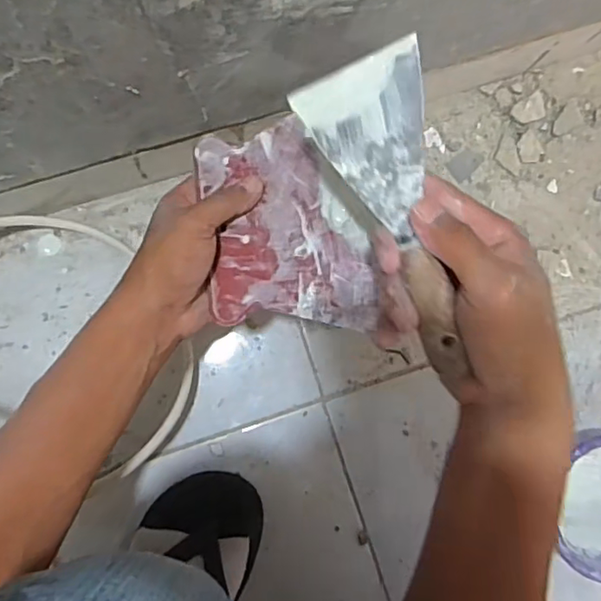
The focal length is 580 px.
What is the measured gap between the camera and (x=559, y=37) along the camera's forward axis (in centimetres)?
53.1

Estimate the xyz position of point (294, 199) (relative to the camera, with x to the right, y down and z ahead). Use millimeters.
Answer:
(-4, -71, 405)

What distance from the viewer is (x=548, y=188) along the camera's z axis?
595 mm

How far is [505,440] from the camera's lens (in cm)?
30.8

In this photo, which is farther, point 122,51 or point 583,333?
point 583,333

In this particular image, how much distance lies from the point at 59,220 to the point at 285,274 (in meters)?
0.283

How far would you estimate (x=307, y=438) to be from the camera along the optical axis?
0.561 meters

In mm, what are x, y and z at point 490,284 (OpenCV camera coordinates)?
(91, -8, 276)

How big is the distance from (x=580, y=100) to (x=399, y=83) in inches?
15.60

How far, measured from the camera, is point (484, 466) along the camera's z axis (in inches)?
12.46

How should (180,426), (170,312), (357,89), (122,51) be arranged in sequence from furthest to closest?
(180,426) → (170,312) → (122,51) → (357,89)

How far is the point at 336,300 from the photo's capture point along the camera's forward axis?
394 mm

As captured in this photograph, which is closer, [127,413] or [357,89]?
[357,89]

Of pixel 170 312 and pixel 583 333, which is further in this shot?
pixel 583 333

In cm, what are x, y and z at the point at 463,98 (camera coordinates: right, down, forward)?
(16.8, -20.7, 59.4)

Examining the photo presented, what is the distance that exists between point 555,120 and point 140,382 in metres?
0.488

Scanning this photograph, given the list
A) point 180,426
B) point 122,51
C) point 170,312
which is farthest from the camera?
point 180,426

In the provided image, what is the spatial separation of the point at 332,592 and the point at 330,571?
0.78 inches

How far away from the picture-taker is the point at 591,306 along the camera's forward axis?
23.10 inches

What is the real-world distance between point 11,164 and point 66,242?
0.138 metres

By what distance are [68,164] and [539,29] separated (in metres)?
0.403

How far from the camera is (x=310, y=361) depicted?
56.9 cm

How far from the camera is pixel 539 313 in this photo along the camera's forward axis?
282 millimetres
